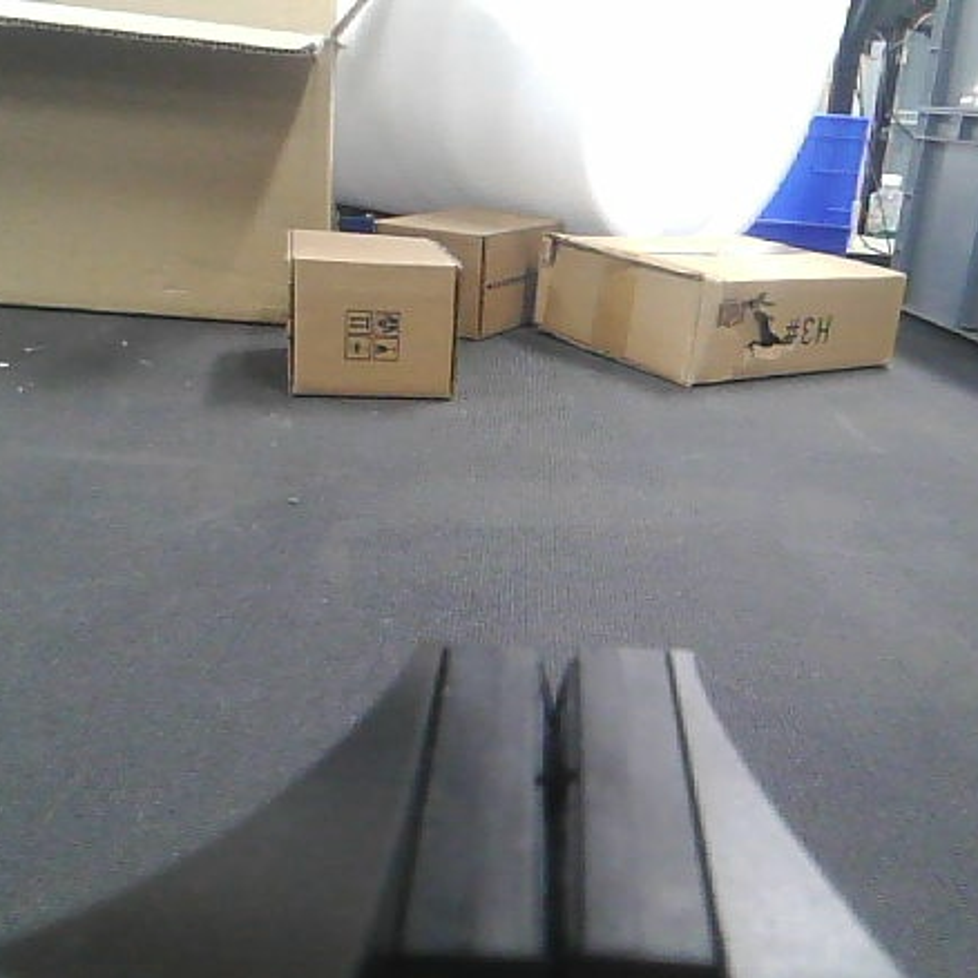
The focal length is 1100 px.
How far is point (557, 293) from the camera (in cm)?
98.5
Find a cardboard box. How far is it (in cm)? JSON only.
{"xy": [693, 311], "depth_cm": 86.2}
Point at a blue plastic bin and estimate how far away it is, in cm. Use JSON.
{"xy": [807, 213], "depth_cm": 148.5}
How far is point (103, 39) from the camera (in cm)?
86.6
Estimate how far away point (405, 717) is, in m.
0.102
